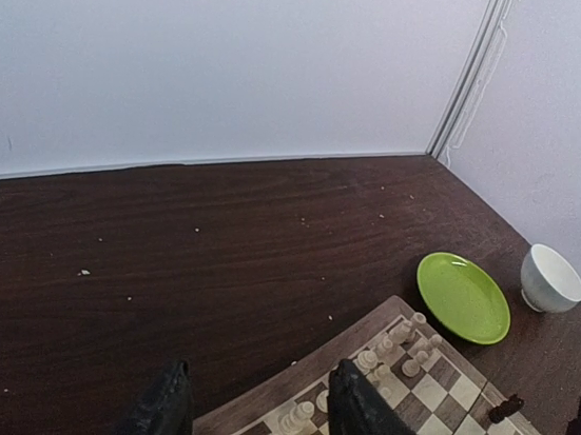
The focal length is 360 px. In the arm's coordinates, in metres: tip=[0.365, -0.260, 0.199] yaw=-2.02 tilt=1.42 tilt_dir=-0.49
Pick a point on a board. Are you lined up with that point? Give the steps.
Board: at (448, 400)
Where the gripper would land if it went straight down: below the image
Gap right in the image ≈ 0.212 m
Gap up in the image ≈ 0.060 m
Image right, in the arm's axes = (cos(yaw), sin(yaw)) = (cos(-2.02), sin(-2.02)) = (-0.434, -0.901)
Image up, in the arm's axes = (-sin(yaw), cos(yaw)) = (0.901, -0.434)
Move = gap right × image right + gap up × image up = 0.212 × (-0.434, -0.901) + 0.060 × (0.901, -0.434) = (-0.038, -0.217) m
Target = tip + move = (0.365, -0.260) + (-0.038, -0.217) = (0.327, -0.477) m
Length of the move = √((-0.038)² + (-0.217)²) = 0.220 m
Lined up (within 0.02 m)? 0.220 ≥ 0.02, so no
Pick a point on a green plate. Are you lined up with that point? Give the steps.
Green plate: at (460, 293)
Where the gripper would land if it went straight down: below the image
Gap right in the image ≈ 0.307 m
Gap up in the image ≈ 0.217 m
Image right, in the arm's axes = (cos(yaw), sin(yaw)) = (cos(-2.02), sin(-2.02)) = (-0.434, -0.901)
Image up, in the arm's axes = (-sin(yaw), cos(yaw)) = (0.901, -0.434)
Move = gap right × image right + gap up × image up = 0.307 × (-0.434, -0.901) + 0.217 × (0.901, -0.434) = (0.062, -0.371) m
Target = tip + move = (0.365, -0.260) + (0.062, -0.371) = (0.427, -0.631) m
Length of the move = √(0.062² + (-0.371)²) = 0.376 m
Lined up (within 0.02 m)? 0.376 ≥ 0.02, so no
